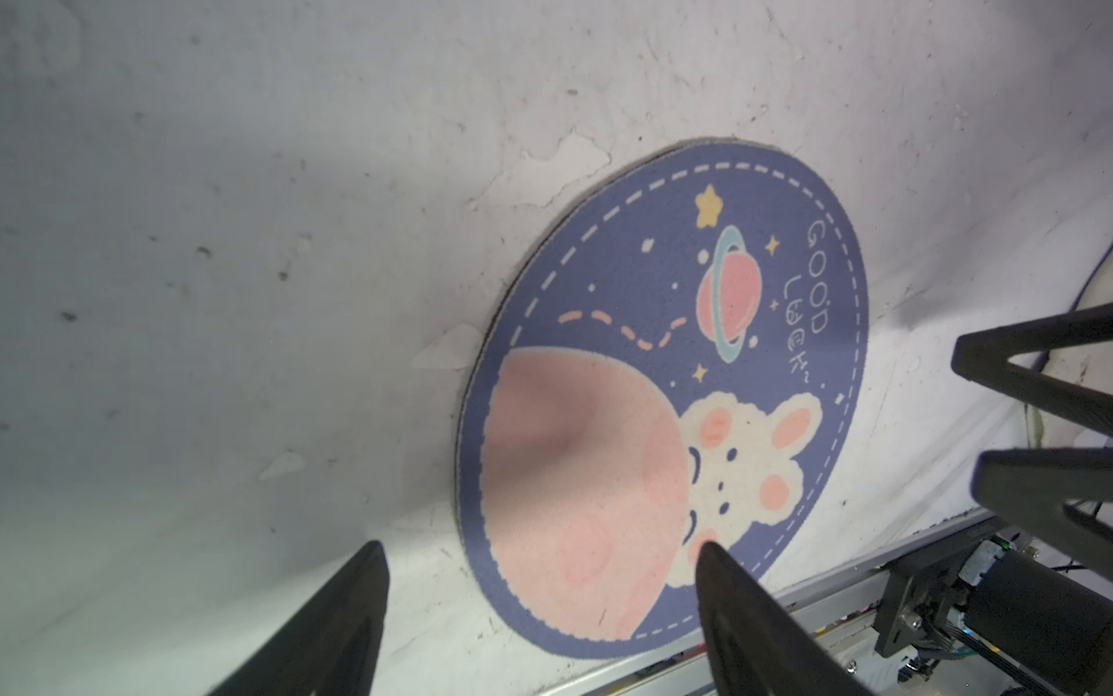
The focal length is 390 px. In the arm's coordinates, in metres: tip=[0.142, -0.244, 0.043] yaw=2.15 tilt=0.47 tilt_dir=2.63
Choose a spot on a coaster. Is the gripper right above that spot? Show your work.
Coaster: at (661, 392)
Where the gripper would land: (512, 496)
Gap right in the image ≈ 0.054 m
Gap up in the image ≈ 0.024 m
Image right, in the arm's axes = (cos(yaw), sin(yaw)) = (cos(2.15), sin(2.15)) = (-0.547, 0.837)
Image up, in the arm's axes = (-sin(yaw), cos(yaw)) = (-0.837, -0.547)
Move = gap right × image right + gap up × image up = 0.054 × (-0.547, 0.837) + 0.024 × (-0.837, -0.547) = (-0.050, 0.032) m
New position = tip + move = (0.142, -0.244) + (-0.050, 0.032) = (0.092, -0.212) m
Distance to move = √((-0.050)² + 0.032²) = 0.059 m
Lined up (within 0.02 m)? 0.059 ≥ 0.02, so no
